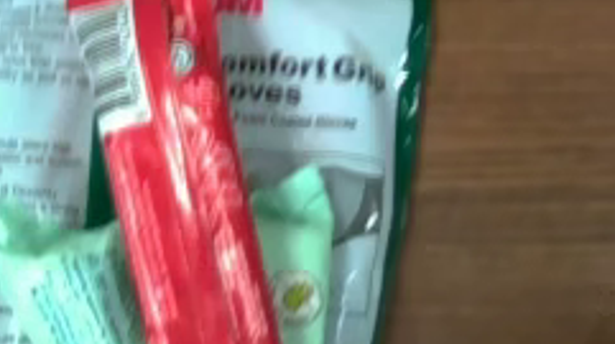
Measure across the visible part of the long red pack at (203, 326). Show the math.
Real span ≈ 2.6 cm
Edge pixels: (146, 338), (271, 313)
Span in pixels = √((271 - 146)² + (338 - 313)²) = 127 px
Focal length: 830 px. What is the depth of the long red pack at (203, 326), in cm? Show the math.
Depth = focal length × real span / span in pixels = 830 × 2.6 / 127 = 17.0 cm
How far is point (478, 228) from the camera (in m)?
0.222
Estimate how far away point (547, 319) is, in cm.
22.0
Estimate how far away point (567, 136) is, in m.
0.224
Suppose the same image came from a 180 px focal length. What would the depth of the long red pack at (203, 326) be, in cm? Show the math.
Depth = focal length × real span / span in pixels = 180 × 2.6 / 127 = 3.7 cm
